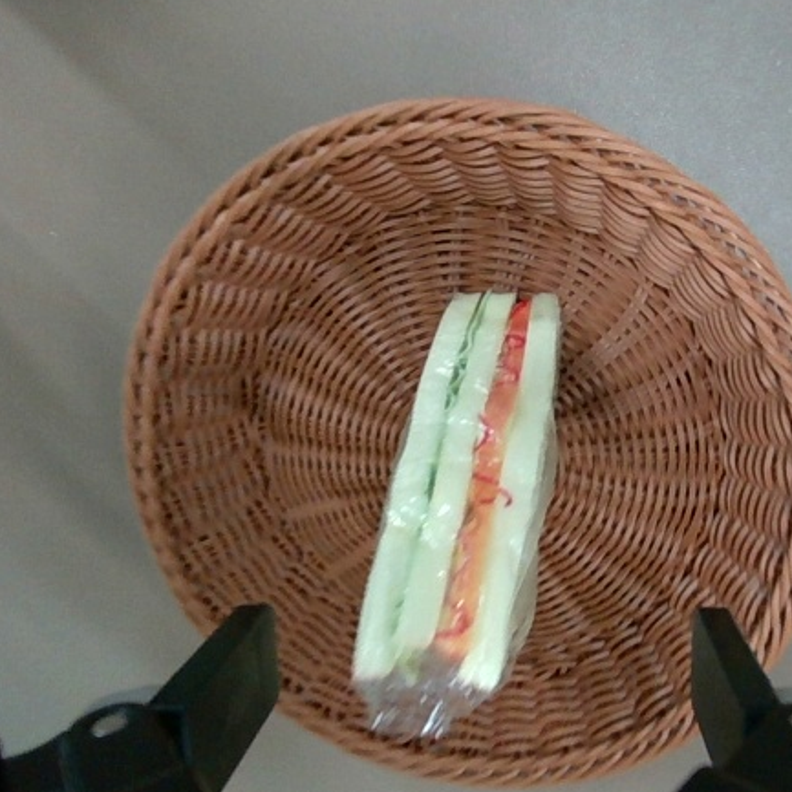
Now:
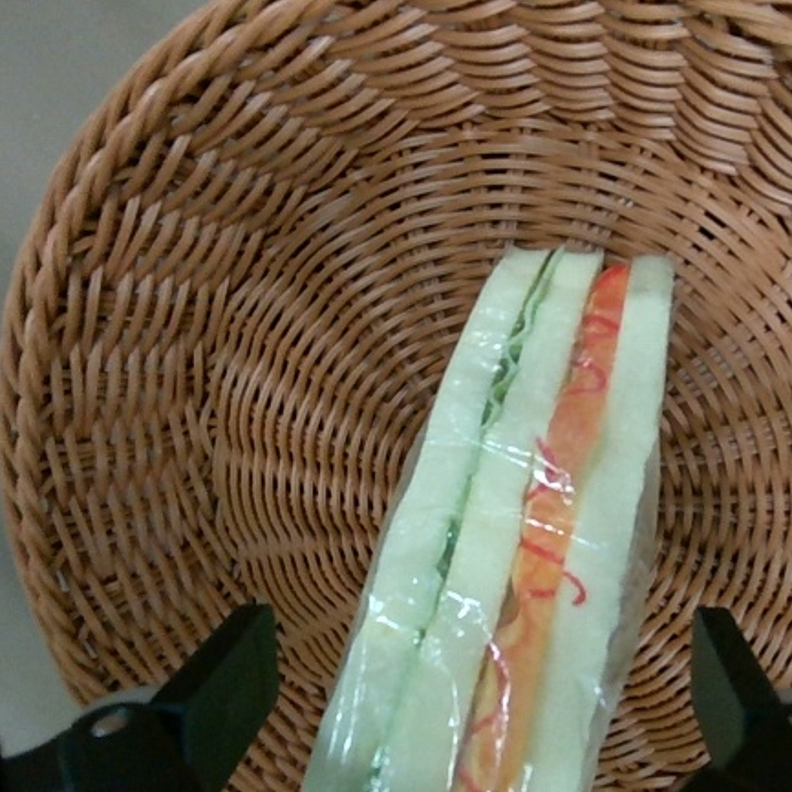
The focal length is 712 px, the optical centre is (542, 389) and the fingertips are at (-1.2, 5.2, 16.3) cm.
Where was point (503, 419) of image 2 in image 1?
[458, 404]
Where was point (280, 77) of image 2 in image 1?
[299, 200]
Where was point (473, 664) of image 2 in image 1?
[450, 542]
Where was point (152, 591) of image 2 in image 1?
[232, 545]
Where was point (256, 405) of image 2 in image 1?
[293, 409]
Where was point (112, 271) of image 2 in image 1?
[194, 329]
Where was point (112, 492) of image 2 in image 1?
[200, 478]
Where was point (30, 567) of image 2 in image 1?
[154, 532]
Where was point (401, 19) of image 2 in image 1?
[374, 162]
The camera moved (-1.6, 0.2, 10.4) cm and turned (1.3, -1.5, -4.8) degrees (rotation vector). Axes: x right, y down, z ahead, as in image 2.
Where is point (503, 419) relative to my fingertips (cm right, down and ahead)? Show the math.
Match in image 1: (458, 404)
Lens distortion: small
Without the rotation = (458, 404) rotated by (-1.3, 1.5, 4.8) degrees = (475, 414)
Disparity in x = 475 − 503 = -28 px
Pixels from centre = 475 − 542 = -67 px
Depth = (focal length × move right − pixels from centre × move ahead) / disparity = (712 × (-1.6) − (-67) × 10.4) / (-28) = (-1139.2 − (-696.8)) / (-28) = -442.4 / (-28) = 15.8 cm
Right of the camera = (x − centre x) × depth / focal length = (503 − 542) × 15.8 / 712 = -0.9 cm
Down from the camera = (y − centre y) × depth / focal length = (419 − 389) × 15.8 / 712 = 0.7 cm
From the fingertips = (right, down, depth) − fingertips = (-0.9, 0.7, 15.8) − (-1.2, 5.2, 16.3) = (0.3, -4.5, -0.5) cm
Is that point where the fingertips would close? no
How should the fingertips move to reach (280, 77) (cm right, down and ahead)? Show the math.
Match in image 1: (299, 200)
Lens distortion: small
Without the rotation = (299, 200) rotated by (-1.3, 1.5, 4.8) degrees = (337, 200)
Disparity in y = 200 − 77 = 123 px
Pixels from centre = 200 − 389 = -189 px
Depth = (focal length × move down − pixels from centre × move ahead) / disparity = (712 × 0.2 − (-189) × 10.4) / 123 = (142.4 − (-1965.6)) / 123 = 2108 / 123 = 17.1 cm
Right of the camera = (x − centre x) × depth / focal length = (280 − 542) × 17.1 / 712 = -6.3 cm
Down from the camera = (y − centre y) × depth / focal length = (77 − 389) × 17.1 / 712 = -7.5 cm
From the fingertips = (right, down, depth) − fingertips = (-6.3, -7.5, 17.1) − (-1.2, 5.2, 16.3) = (-5.1, -12.7, 0.8) cm
Is that point where the fingertips would close? no
